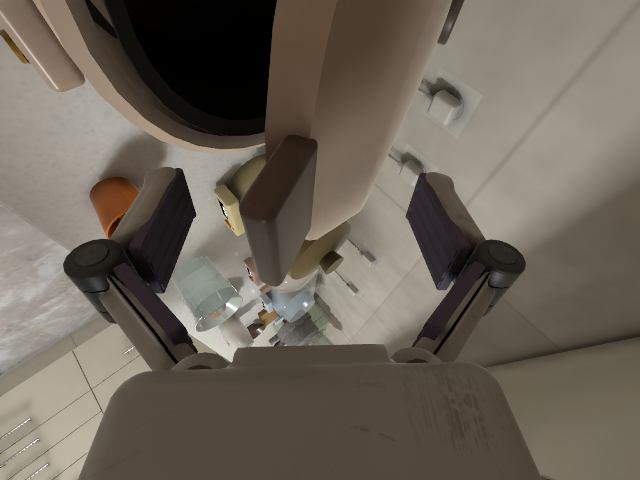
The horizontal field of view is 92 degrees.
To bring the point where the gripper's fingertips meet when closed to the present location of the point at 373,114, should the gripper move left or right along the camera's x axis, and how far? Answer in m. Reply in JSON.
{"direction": "right", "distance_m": 0.026}

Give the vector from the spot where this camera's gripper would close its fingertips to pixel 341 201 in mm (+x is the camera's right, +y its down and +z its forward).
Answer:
(17, 2, 12)

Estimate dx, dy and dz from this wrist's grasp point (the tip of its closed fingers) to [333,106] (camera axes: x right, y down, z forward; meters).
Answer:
(0.011, -0.021, -0.038)

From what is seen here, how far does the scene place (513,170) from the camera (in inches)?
17.81

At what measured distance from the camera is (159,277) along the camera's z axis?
10.3cm

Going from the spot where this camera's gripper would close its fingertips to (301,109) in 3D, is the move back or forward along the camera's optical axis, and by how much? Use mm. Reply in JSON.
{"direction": "back", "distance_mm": 40}

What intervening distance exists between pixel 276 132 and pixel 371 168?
51 millimetres

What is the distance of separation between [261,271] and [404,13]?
0.323 feet

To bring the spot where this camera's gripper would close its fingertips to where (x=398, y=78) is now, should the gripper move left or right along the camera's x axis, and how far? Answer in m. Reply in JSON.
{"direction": "right", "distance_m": 0.034}

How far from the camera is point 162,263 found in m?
0.105

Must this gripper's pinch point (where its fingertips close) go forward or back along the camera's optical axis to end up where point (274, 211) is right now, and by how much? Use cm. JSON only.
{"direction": "back", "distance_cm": 4.7}

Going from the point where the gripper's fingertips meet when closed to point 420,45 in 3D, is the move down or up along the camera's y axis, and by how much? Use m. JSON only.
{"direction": "up", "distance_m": 0.051}

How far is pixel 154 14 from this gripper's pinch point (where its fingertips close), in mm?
265

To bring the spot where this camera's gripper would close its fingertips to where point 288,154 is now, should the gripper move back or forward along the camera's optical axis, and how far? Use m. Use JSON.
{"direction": "back", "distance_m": 0.039}

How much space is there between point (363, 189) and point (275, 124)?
0.205ft

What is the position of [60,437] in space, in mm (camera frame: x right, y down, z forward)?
(-1379, 1050, 1632)

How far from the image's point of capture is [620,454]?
31.7cm

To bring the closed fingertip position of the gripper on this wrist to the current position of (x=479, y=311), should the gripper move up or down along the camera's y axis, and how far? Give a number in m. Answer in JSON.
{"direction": "down", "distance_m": 0.042}

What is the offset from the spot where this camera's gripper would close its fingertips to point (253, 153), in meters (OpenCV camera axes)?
(-0.114, -0.137, 0.425)

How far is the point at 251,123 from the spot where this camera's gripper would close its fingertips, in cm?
16.9
